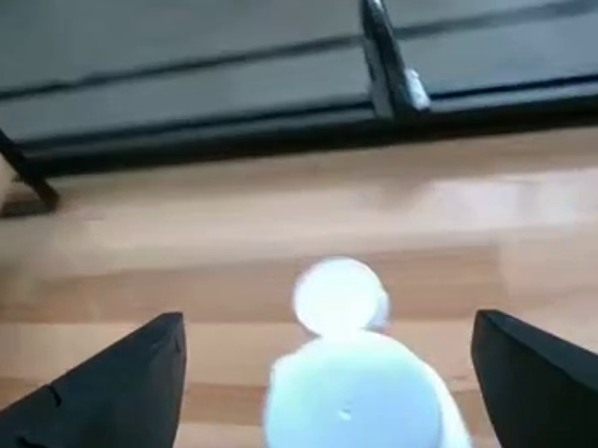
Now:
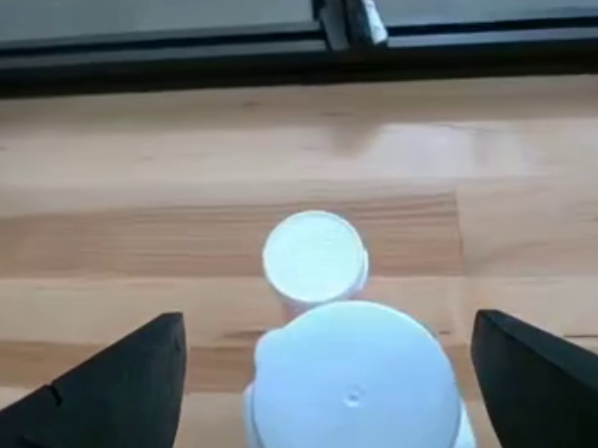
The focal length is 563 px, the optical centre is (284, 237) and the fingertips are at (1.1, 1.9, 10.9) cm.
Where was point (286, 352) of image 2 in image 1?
[293, 372]
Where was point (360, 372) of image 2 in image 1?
[353, 389]
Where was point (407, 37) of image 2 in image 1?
[451, 101]
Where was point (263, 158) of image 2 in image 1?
[319, 216]
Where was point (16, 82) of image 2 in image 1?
[115, 159]
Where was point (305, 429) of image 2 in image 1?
[305, 438]
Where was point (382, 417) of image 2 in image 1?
[369, 427]
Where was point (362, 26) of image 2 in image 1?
[403, 95]
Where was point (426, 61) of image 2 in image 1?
[473, 121]
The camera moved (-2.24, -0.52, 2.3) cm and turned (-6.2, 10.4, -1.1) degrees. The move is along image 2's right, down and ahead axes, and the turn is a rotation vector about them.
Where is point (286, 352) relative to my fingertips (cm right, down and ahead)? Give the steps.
Match in image 1: (293, 372)
Lens distortion: small
With the camera's turn undone = (293, 372) rotated by (6.2, -10.4, 1.1) degrees = (189, 309)
Parallax in x = 189 − 286 = -97 px
Pixels from centre = 189 − 284 = -95 px
Depth = (focal length × move right − pixels from centre × move ahead) ÷ parallax = (563 × (-2.24) − (-95) × 2.3) ÷ (-97) = (-1261.12 − (-218.5)) ÷ (-97) = -1042.62 ÷ (-97) = 10.7 cm
Right of the camera = (x − centre x) × depth ÷ focal length = (286 − 284) × 10.7 ÷ 563 = 0.0 cm
Down from the camera = (y − centre y) × depth ÷ focal length = (352 − 237) × 10.7 ÷ 563 = 2.2 cm
Offset = (right, down, depth) − fingertips = (0.0, 2.2, 10.7) − (1.1, 1.9, 10.9) = (-1.1, 0.3, -0.2) cm
Between the fingers? yes
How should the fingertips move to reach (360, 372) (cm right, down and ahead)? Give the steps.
Match in image 1: (353, 389)
Lens distortion: small
With the camera's turn undone = (353, 389) rotated by (6.2, -10.4, 1.1) degrees = (248, 325)
Parallax in x = 248 − 360 = -112 px
Pixels from centre = 248 − 284 = -36 px
Depth = (focal length × move right − pixels from centre × move ahead) ÷ parallax = (563 × (-2.24) − (-36) × 2.3) ÷ (-112) = (-1261.12 − (-82.8)) ÷ (-112) = -1178.32 ÷ (-112) = 10.5 cm
Right of the camera = (x − centre x) × depth ÷ focal length = (360 − 284) × 10.5 ÷ 563 = 1.4 cm
Down from the camera = (y − centre y) × depth ÷ focal length = (372 − 237) × 10.5 ÷ 563 = 2.5 cm
Offset = (right, down, depth) − fingertips = (1.4, 2.5, 10.5) − (1.1, 1.9, 10.9) = (0.3, 0.6, -0.4) cm
Between the fingers? yes
